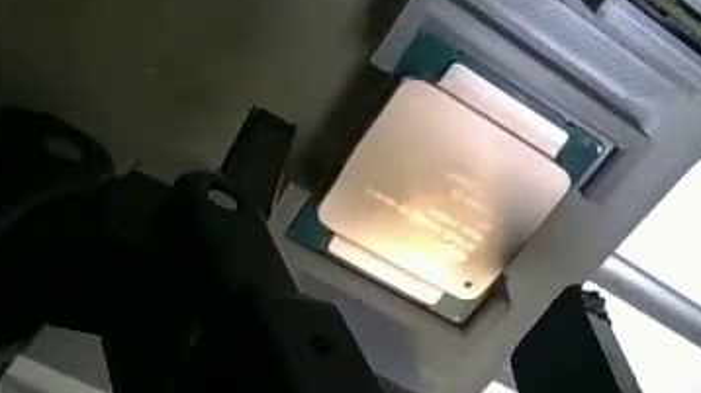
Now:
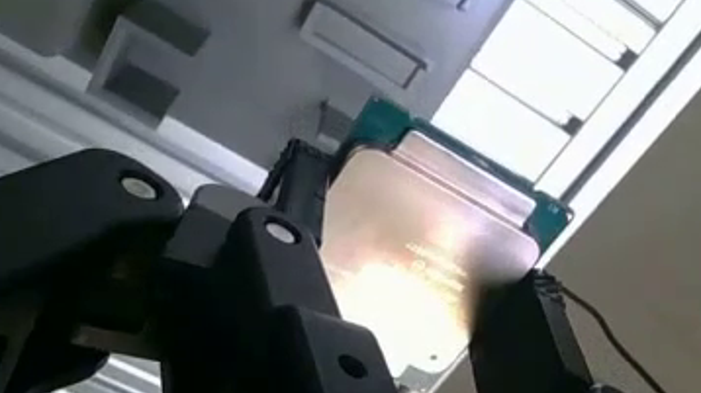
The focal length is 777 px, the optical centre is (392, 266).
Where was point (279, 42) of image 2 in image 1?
hidden
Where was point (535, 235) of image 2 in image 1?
moved
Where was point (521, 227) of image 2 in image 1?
moved
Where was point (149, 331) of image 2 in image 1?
on the gripper
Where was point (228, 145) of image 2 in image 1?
out of view
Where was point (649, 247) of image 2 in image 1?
hidden
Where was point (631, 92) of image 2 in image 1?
out of view
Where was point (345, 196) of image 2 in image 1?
moved
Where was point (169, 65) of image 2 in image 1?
hidden
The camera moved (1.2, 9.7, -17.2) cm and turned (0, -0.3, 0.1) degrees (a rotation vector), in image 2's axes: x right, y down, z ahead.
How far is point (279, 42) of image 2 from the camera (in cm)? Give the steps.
Same point in image 1: hidden, so can't triangulate
Depth by eye: about 35.1 cm
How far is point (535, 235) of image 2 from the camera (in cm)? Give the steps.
Same point in image 1: it moved, so can't triangulate
Depth by eye: about 14.4 cm
